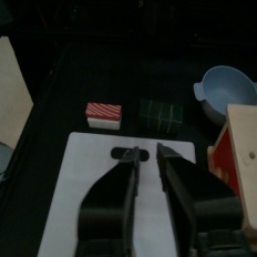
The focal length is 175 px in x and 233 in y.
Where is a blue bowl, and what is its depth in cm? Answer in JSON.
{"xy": [233, 88], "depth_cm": 40.1}
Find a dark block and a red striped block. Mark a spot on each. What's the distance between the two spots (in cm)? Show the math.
Dark block: pixel (164, 111), depth ≈ 36.5 cm
Red striped block: pixel (105, 111), depth ≈ 37.3 cm
Offset across the image ≈ 12.4 cm
Depth offset = 37.3 - 36.5 = 0.8 cm
Straight-line distance = √(offset across the image² + depth offset²) = √(12.4² + 0.8²) = 12.4 cm
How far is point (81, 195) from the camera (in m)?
0.32
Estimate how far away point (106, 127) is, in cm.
38.5
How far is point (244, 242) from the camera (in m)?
0.07
